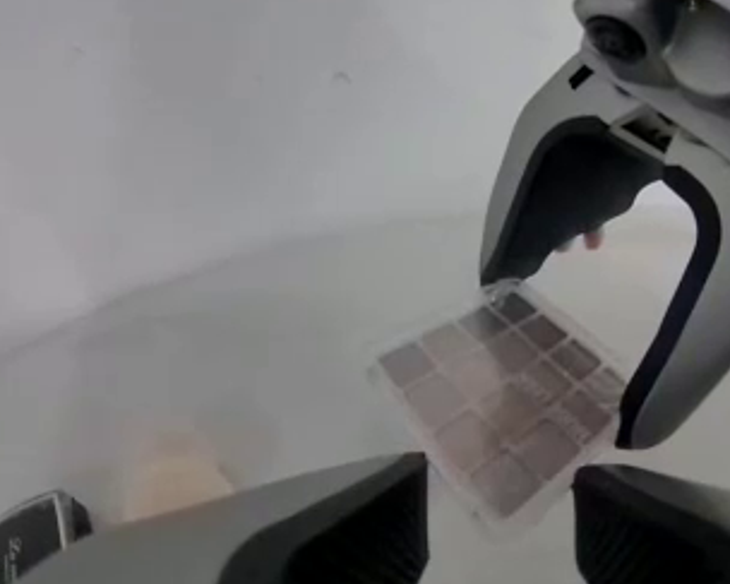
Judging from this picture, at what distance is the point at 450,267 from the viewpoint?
264 millimetres

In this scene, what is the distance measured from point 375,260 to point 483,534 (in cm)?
20.3

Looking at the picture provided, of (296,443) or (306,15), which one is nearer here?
(296,443)

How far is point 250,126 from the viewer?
0.26 metres

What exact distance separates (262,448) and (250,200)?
188 millimetres

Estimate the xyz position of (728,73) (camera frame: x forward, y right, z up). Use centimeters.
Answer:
(5.6, 9.4, 6.2)

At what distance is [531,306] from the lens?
0.463 feet

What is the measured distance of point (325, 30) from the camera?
236mm

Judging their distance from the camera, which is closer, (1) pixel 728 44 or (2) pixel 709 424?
(1) pixel 728 44

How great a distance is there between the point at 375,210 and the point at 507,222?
7.99 inches

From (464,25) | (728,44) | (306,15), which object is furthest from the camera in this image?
(464,25)

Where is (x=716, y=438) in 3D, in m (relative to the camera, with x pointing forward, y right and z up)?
(0.117, 0.168, -0.078)

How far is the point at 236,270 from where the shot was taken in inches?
11.25

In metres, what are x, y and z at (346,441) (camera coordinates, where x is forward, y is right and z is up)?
(0.161, -0.010, -0.067)

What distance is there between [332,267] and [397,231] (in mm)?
75

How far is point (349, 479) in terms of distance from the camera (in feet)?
0.27

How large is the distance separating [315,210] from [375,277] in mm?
89

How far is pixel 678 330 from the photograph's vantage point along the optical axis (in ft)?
0.28

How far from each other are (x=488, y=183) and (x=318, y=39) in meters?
0.22

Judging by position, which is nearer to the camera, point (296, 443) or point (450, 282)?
point (296, 443)

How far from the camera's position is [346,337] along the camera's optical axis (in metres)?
0.21

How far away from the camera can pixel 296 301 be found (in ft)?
0.81

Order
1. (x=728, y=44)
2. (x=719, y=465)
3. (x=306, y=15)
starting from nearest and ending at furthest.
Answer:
(x=728, y=44) → (x=719, y=465) → (x=306, y=15)
